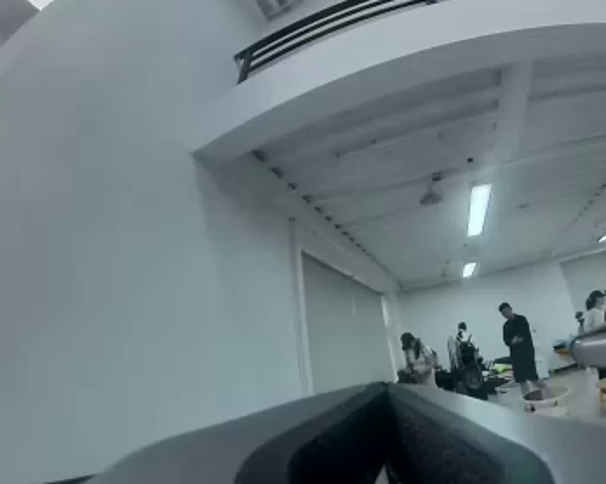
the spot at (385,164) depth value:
2.21 m.
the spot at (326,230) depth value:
3.02 m.
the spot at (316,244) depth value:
3.08 m.
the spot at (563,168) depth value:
1.94 m.
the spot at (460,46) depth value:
0.95 m.
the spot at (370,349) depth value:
4.03 m.
